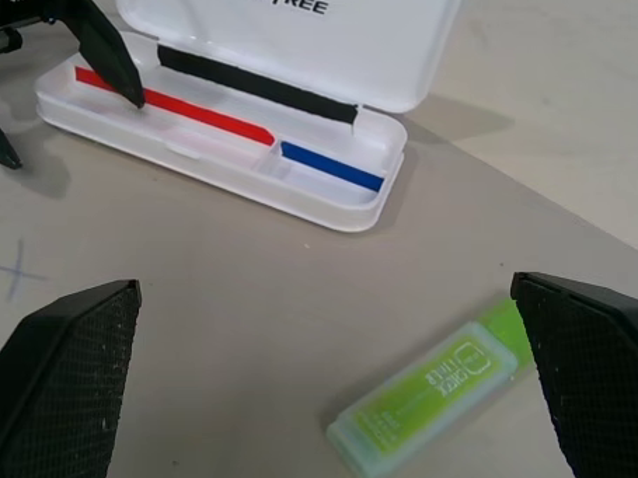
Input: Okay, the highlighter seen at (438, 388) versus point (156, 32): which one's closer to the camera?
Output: The highlighter seen at (438, 388)
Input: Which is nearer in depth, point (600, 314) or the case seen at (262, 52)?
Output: Point (600, 314)
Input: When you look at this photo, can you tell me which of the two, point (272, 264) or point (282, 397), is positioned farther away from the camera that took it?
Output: Point (272, 264)
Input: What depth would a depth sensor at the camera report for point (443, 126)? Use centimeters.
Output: About 36 centimeters
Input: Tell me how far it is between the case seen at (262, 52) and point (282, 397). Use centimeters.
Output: About 22 centimeters
